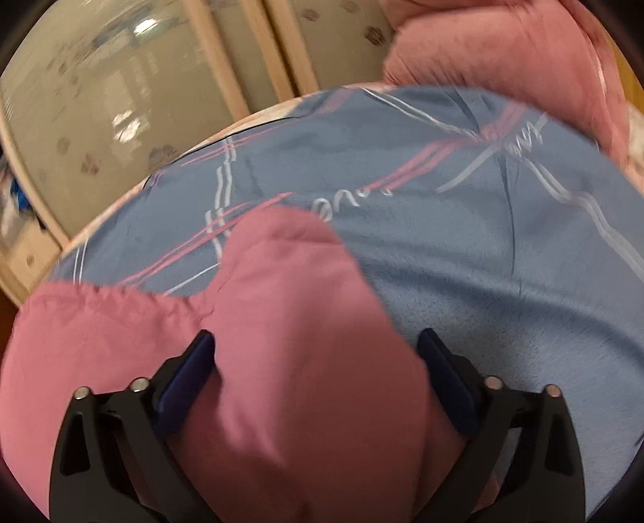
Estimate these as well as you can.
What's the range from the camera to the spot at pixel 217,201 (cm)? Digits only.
25.5
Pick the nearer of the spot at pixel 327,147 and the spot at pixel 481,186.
spot at pixel 481,186
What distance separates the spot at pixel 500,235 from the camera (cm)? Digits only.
12.5
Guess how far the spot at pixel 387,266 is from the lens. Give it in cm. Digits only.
13.6
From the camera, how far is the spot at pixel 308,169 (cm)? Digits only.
24.9
